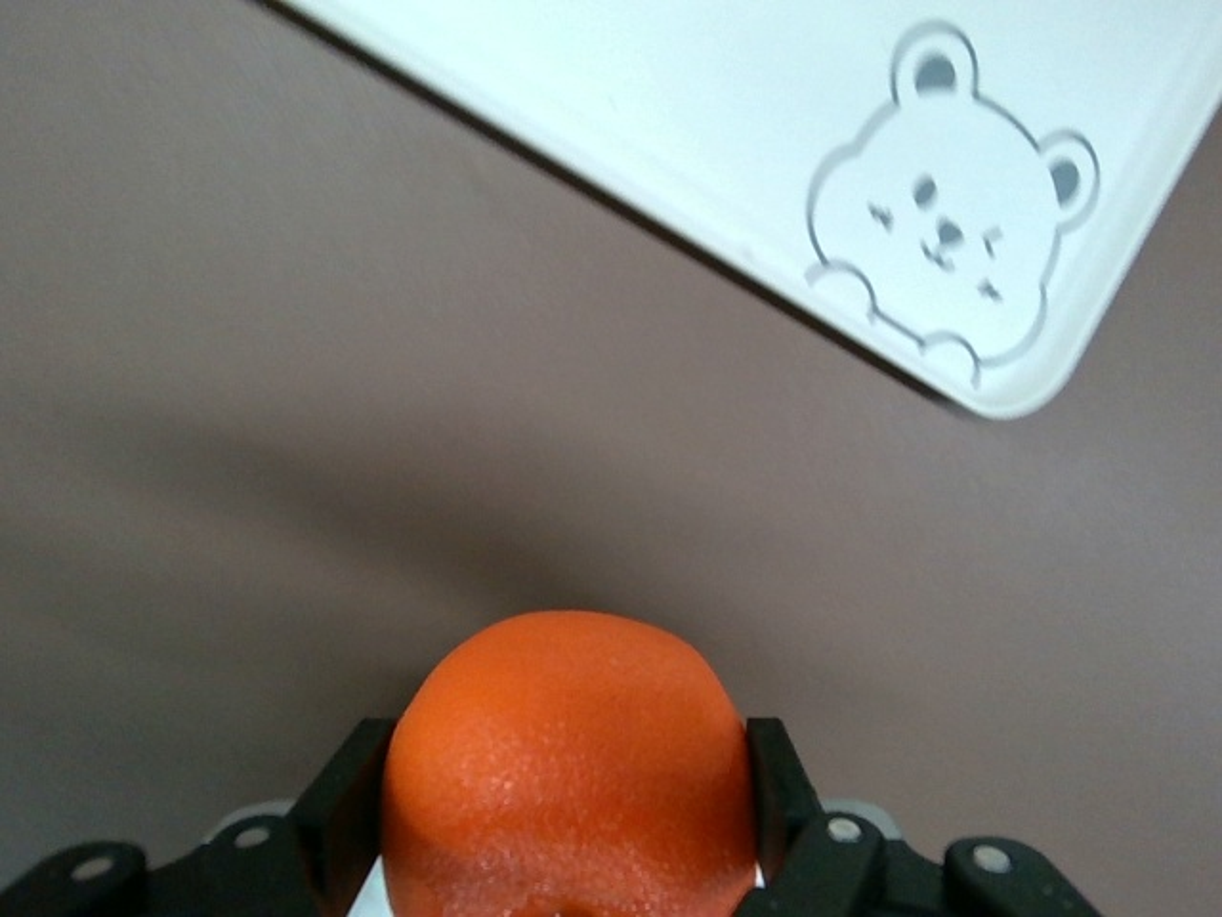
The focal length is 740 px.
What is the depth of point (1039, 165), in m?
0.264
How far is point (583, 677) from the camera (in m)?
0.136
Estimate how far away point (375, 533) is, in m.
0.234
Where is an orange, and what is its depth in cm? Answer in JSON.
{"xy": [569, 772], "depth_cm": 12.4}
